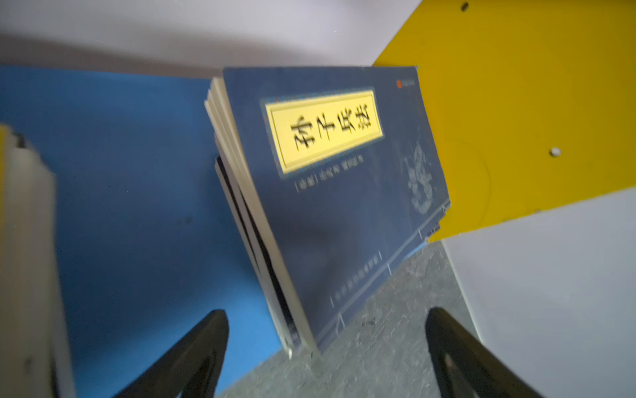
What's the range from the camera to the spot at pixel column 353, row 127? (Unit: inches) 5.7 inches
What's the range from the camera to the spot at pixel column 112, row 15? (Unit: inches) 9.4 inches
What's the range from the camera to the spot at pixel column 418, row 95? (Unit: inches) 8.1 inches
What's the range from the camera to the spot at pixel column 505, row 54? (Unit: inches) 6.5 inches
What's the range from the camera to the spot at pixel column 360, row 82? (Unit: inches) 6.1 inches
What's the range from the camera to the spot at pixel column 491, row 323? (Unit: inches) 18.5 inches
